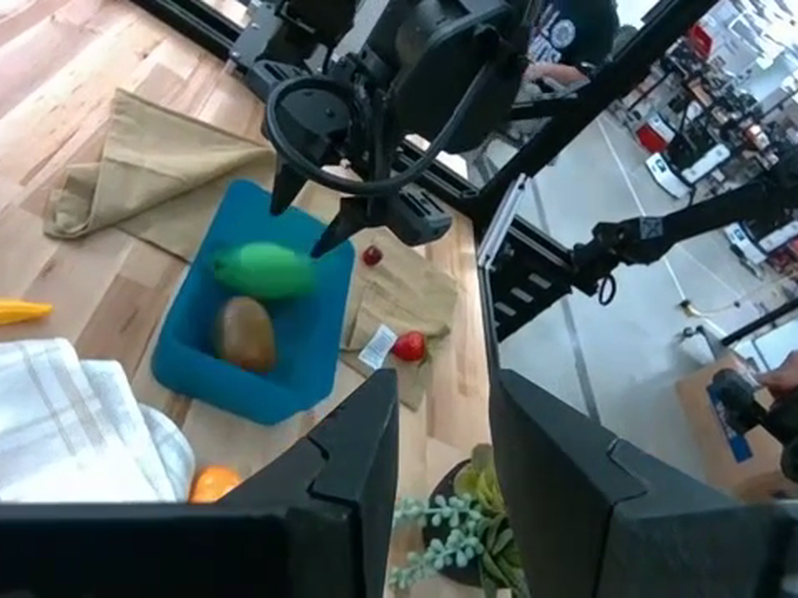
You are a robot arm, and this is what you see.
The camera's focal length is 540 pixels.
<question>Drag the brown round toy fruit at (243,334) horizontally toward the nearest side edge of the frame. Which of its sides is at the front, left or right?</question>
<answer>Left.</answer>
<question>Measuring sideways from the white cloth at (10,422), which edge of the frame, right or left, could a ruler reach only in the longest distance?</question>
<answer>Right.</answer>
